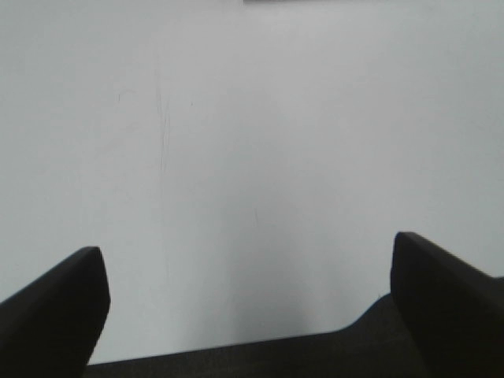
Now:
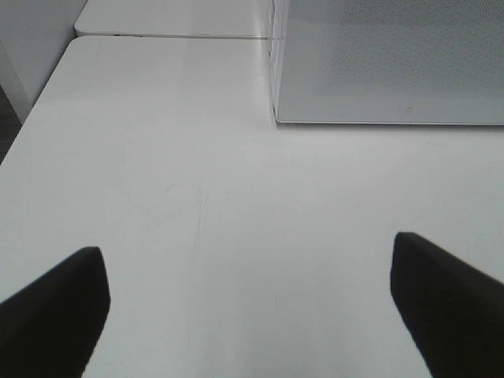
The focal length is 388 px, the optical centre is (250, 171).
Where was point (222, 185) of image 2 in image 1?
[186, 83]
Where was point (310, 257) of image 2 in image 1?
[294, 162]
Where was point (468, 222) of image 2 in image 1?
[470, 102]
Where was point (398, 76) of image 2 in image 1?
out of view
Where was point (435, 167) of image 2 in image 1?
[435, 36]
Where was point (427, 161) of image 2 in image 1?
[426, 29]
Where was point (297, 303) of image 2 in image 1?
[282, 214]
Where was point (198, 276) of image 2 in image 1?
[170, 195]
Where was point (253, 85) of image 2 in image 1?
out of view
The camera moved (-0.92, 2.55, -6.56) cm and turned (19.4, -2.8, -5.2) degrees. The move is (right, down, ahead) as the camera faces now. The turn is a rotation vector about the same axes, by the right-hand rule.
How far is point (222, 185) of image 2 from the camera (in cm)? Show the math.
Same point in image 1: (186, 83)
Lens distortion: small
Without the rotation = (186, 83) rotated by (-19.4, 2.8, 5.2) degrees = (209, 212)
Disparity in y = 212 − 185 = 27 px
Pixels from centre = 212 − 171 = 41 px
Depth = (focal length × move down − pixels from centre × move ahead) ÷ disparity = (388 × 2.55 − 41 × (-6.56)) ÷ 27 = (989.4 − (-268.96)) ÷ 27 = 1258.36 ÷ 27 = 46.6 cm
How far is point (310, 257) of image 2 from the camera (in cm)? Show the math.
Same point in image 1: (294, 162)
Lens distortion: small
Without the rotation = (294, 162) rotated by (-19.4, 2.8, 5.2) degrees = (311, 303)
Disparity in y = 303 − 257 = 46 px
Pixels from centre = 303 − 171 = 132 px
Depth = (focal length × move down − pixels from centre × move ahead) ÷ disparity = (388 × 2.55 − 132 × (-6.56)) ÷ 46 = (989.4 − (-865.92)) ÷ 46 = 1855.32 ÷ 46 = 40.3 cm
